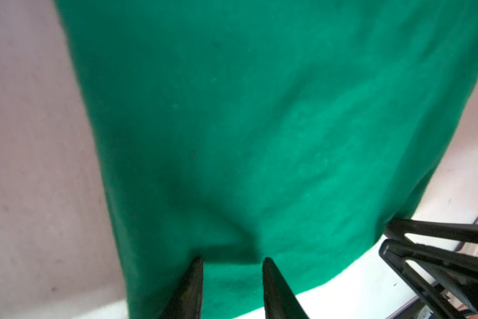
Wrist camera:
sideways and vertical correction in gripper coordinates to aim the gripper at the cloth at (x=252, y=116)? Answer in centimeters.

right: 0.9 / up: 7.0

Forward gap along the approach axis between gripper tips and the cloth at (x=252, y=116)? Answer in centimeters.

1.4

